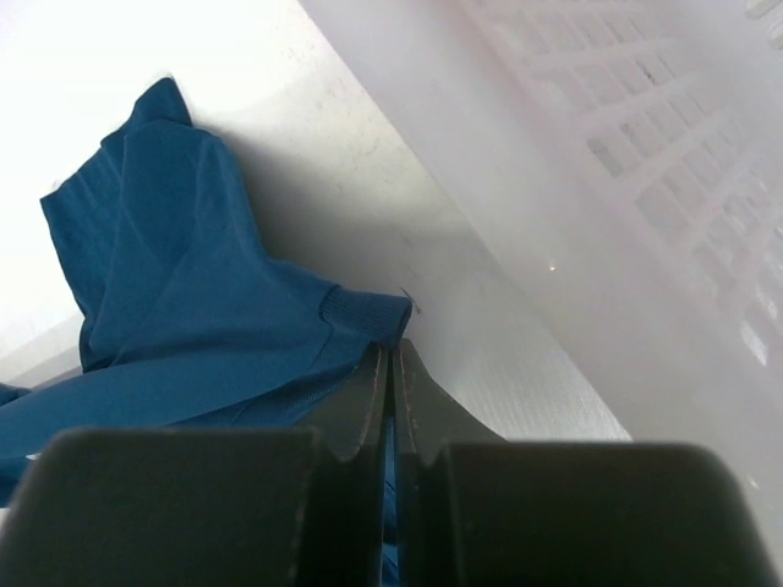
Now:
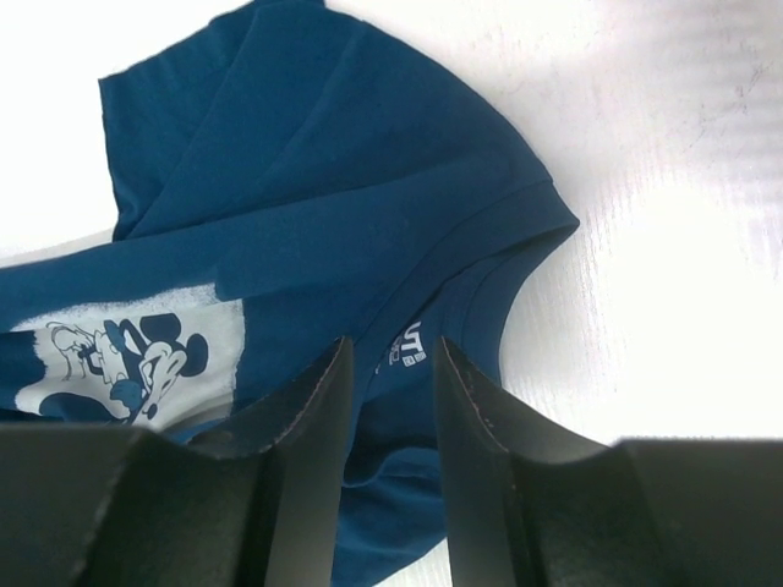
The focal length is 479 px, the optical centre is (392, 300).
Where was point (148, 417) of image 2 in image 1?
hidden
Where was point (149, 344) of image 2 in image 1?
hidden
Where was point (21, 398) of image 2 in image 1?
hidden
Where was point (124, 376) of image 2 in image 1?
hidden
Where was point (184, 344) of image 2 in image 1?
hidden
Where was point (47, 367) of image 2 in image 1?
hidden
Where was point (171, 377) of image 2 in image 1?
hidden
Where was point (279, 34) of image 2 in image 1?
[148, 143]
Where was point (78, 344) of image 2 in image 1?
hidden
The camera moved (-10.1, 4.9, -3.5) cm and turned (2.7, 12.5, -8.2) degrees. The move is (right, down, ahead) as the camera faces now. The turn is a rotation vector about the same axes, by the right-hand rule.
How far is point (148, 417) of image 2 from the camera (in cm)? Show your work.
Same point in image 1: hidden, so can't triangulate
Depth ≈ 29.9 cm
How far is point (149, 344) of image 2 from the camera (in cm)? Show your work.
Same point in image 1: hidden, so can't triangulate
Depth ≈ 31.9 cm
